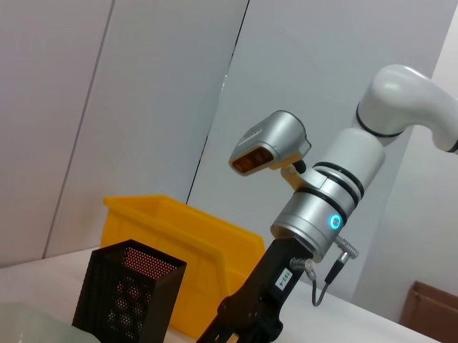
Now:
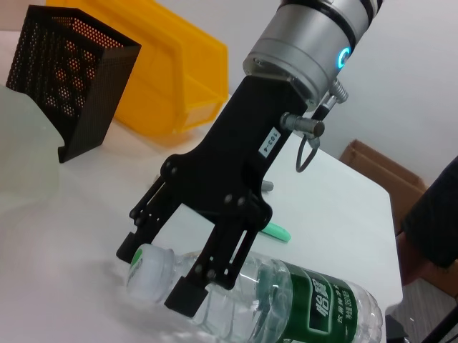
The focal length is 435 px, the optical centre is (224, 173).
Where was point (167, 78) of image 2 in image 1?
[212, 281]
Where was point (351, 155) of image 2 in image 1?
[415, 300]
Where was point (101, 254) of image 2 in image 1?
out of view
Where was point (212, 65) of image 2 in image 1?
[252, 255]
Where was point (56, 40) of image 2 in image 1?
[116, 276]
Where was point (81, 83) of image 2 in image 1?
[140, 309]
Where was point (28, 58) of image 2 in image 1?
[93, 295]
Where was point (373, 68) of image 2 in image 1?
[411, 207]
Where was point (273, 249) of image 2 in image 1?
out of view
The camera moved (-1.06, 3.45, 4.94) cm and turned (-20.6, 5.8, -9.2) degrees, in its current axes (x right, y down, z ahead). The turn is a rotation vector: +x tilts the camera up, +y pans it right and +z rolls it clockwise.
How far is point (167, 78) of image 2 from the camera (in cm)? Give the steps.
In image 1: (212, 281)
Lens distortion: small
With the camera's turn undone = (212, 281) rotated by (20.6, -5.8, 9.2) degrees = (164, 116)
Shift in y = 116 − 78 = 38 px
Pixels from centre = 116 − 173 = -57 px
Depth = (focal length × move down − pixels from centre × move ahead) / shift = (435 × 3.45 − (-57) × 4.94) / 38 = (1500.75 − (-281.58)) / 38 = 1782.33 / 38 = 46.9 cm
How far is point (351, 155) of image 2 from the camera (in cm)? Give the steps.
In image 1: (415, 300)
Lens distortion: small
With the camera's turn undone = (415, 300) rotated by (20.6, -5.8, 9.2) degrees = (348, 162)
Shift in y = 162 − 155 = 7 px, too small to triangulate
Estimated depth ≈ 278.9 cm
